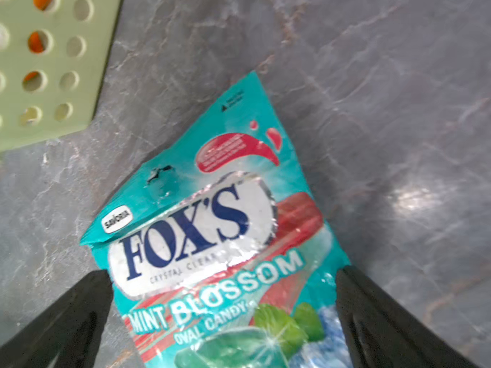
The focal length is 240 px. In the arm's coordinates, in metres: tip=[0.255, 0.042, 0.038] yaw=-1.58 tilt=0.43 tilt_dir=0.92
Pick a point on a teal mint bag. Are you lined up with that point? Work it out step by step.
Teal mint bag: at (211, 241)
Spot straight below the gripper: (232, 269)
Error right in the image ≈ -0.009 m
Error up in the image ≈ 0.011 m
Image right, in the arm's axes = (cos(yaw), sin(yaw)) = (cos(-1.58), sin(-1.58)) = (-0.009, -1.000)
Image up, in the arm's axes = (-sin(yaw), cos(yaw)) = (1.000, -0.009)
Move = error right * image right + error up * image up = -0.009 * (-0.009, -1.000) + 0.011 * (1.000, -0.009) = (0.011, 0.009) m
Target = tip + move = (0.255, 0.042) + (0.011, 0.009) = (0.266, 0.051) m
Length of the move = sqrt(0.011^2 + 0.009^2) = 0.014 m
Lined up (within 0.02 m)? 0.014 < 0.02, so yes
